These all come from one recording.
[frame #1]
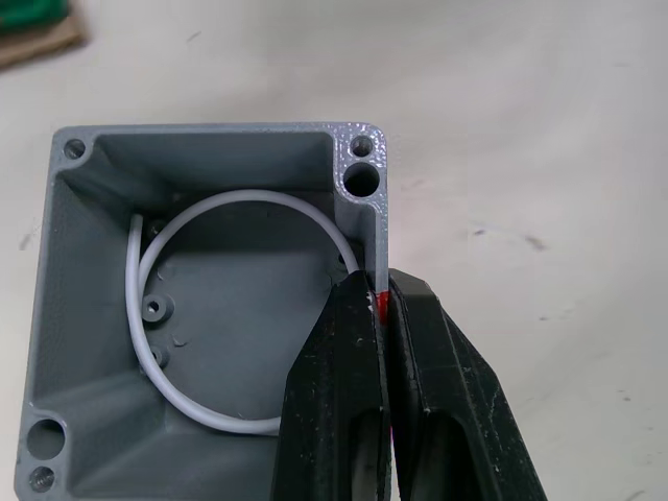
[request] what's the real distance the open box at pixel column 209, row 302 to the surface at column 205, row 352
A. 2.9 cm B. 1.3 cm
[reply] B
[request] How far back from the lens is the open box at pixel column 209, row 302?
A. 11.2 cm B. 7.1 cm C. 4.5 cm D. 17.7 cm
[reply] A
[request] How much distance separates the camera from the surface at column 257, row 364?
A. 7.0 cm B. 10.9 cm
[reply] B
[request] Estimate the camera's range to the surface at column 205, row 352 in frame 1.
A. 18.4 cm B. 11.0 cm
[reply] B
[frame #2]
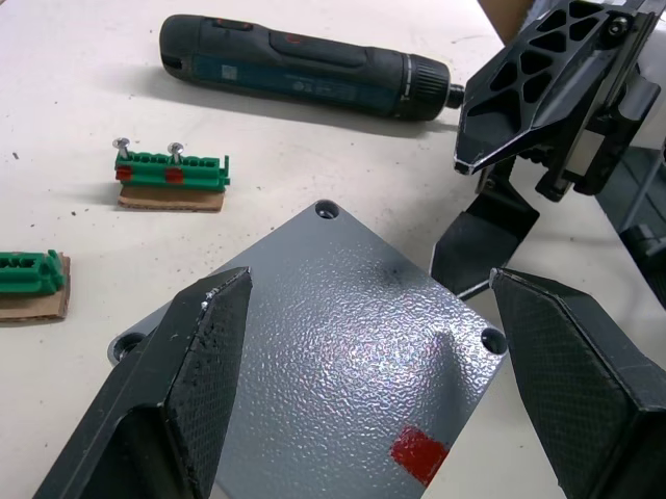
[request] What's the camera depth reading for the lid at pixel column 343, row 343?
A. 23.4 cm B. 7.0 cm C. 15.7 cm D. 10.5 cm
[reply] D
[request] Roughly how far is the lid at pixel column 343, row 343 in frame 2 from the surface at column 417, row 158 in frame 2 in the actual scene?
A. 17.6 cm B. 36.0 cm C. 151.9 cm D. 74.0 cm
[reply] A
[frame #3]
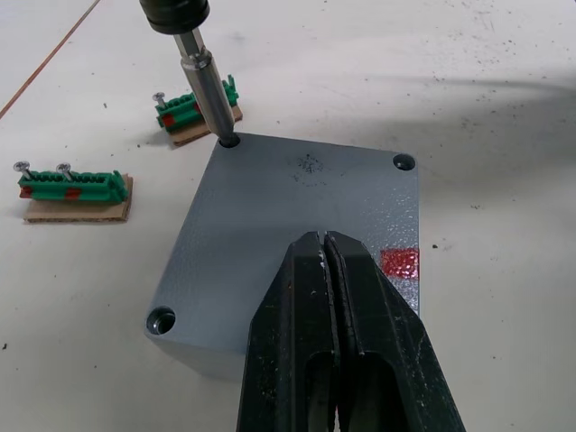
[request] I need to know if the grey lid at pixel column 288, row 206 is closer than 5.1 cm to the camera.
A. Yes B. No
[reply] B
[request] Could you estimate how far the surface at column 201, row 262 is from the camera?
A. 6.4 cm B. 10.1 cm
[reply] B
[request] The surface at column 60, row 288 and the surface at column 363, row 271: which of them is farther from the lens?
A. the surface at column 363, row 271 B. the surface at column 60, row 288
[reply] B
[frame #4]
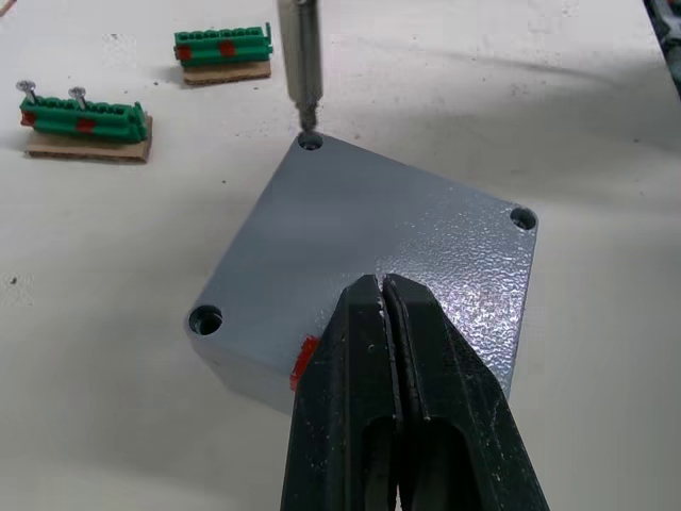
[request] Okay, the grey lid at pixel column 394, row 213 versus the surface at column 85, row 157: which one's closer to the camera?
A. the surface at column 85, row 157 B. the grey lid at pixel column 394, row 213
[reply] B
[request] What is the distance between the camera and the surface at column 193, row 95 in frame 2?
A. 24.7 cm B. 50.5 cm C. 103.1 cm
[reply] A
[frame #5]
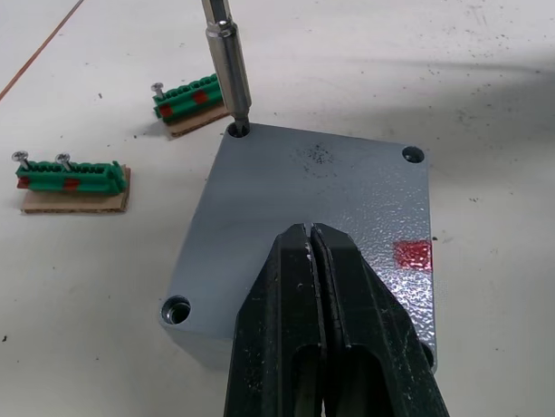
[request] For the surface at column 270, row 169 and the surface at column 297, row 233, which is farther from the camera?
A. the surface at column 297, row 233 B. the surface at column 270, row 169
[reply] B
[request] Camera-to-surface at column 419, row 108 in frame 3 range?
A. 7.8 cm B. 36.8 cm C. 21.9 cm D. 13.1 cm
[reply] C
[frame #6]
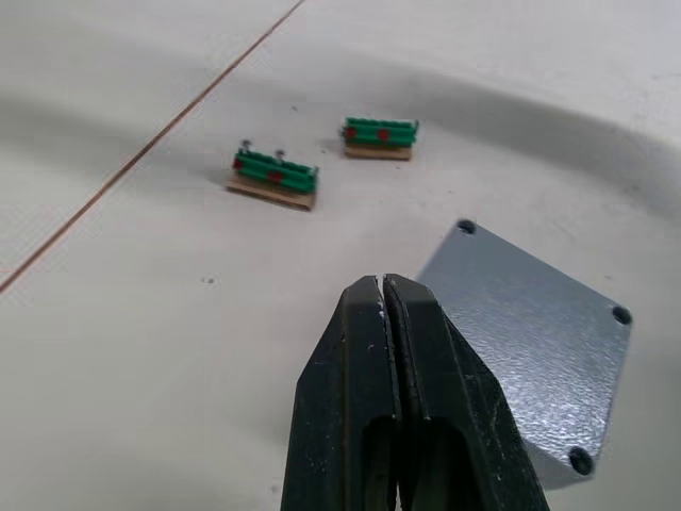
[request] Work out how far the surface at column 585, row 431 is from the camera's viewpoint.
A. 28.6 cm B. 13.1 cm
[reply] B
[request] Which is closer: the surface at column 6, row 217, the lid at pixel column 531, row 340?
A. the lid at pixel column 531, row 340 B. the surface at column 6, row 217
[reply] A
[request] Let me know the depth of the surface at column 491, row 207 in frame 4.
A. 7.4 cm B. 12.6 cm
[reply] B
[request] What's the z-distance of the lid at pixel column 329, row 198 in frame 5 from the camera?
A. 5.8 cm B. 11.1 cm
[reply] B
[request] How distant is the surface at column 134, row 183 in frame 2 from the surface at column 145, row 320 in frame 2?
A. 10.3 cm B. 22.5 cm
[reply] A
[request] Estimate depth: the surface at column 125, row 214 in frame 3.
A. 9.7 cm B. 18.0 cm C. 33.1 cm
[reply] B
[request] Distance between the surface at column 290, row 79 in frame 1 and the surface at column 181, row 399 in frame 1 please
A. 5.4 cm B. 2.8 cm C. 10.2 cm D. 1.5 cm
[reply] C
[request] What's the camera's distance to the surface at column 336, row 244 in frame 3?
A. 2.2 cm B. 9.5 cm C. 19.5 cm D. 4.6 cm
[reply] B
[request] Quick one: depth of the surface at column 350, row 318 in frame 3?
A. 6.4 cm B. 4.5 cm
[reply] A
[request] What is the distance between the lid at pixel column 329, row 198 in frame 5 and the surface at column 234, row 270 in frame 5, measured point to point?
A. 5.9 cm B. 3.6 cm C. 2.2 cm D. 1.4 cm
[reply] B
